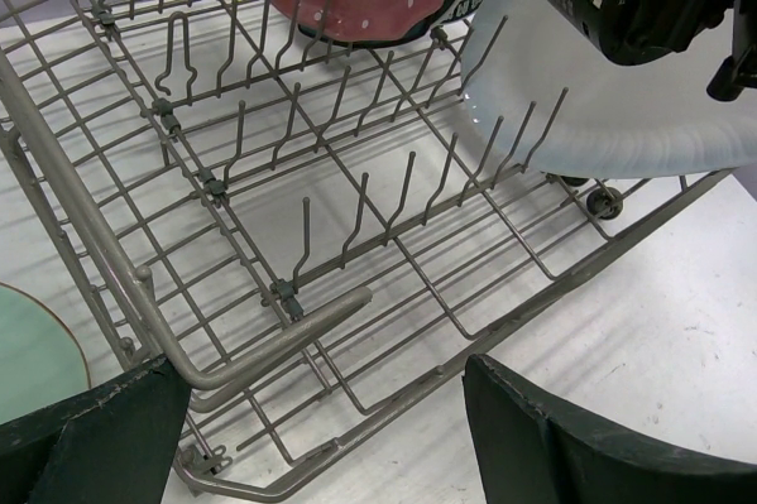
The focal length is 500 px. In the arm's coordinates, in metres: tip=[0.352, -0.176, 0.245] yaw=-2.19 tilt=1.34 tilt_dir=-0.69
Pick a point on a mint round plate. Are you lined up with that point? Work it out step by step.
Mint round plate: pixel (17, 360)
Going straight down, the gripper lands at: (254, 466)
Error right in the picture ≈ -0.169 m
Error up in the picture ≈ 0.063 m
Picture right, in the arm's axes = (cos(yaw), sin(yaw)) = (cos(-2.19), sin(-2.19)) = (-0.580, -0.814)
Picture up, in the arm's axes = (-sin(yaw), cos(yaw)) = (0.814, -0.580)
Move = error right · picture right + error up · picture up = -0.169 · (-0.580, -0.814) + 0.063 · (0.814, -0.580) = (0.149, 0.101) m
Target = tip + move = (0.352, -0.176) + (0.149, 0.101) = (0.501, -0.075) m
Length of the move = √(0.149² + 0.101²) = 0.180 m
Lined up (within 0.02 m)? 0.180 ≥ 0.02, so no
